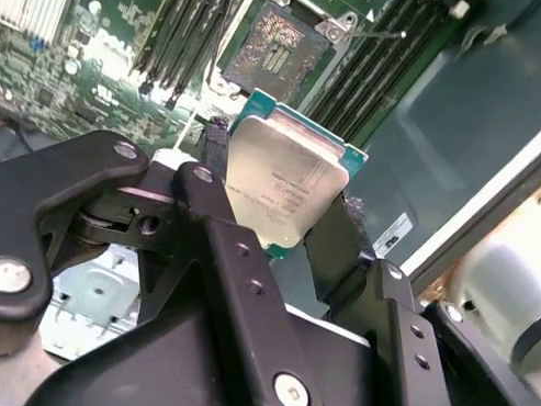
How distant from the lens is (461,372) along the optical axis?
103 mm

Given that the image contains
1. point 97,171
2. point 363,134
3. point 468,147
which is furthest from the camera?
point 363,134

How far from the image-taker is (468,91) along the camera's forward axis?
0.845 feet

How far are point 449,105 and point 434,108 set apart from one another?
0.015 meters

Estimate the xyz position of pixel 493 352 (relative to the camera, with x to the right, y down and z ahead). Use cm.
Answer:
(5.3, 3.6, 10.6)

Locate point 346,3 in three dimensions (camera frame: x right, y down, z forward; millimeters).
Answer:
(49, -129, 286)

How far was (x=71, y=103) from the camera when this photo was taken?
318 mm

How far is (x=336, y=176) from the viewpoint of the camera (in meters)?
0.147

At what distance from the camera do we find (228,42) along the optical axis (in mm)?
296

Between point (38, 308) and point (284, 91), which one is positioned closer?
point (38, 308)

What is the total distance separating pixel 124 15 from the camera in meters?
0.288

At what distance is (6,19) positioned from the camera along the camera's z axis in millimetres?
284

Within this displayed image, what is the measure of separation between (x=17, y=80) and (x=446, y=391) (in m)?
0.340

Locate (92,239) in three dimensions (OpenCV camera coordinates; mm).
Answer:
(-41, 8, 97)

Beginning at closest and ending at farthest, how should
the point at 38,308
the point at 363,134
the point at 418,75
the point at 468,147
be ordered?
1. the point at 38,308
2. the point at 468,147
3. the point at 418,75
4. the point at 363,134

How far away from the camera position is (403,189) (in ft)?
0.858

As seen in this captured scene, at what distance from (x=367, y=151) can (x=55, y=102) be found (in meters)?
0.236

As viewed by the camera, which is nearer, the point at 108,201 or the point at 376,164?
the point at 108,201

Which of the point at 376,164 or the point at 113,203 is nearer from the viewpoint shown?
the point at 113,203

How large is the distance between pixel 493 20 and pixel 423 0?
0.043 meters

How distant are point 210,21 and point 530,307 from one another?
0.312 meters

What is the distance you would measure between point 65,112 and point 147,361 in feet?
1.010

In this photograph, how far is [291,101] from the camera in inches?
12.48
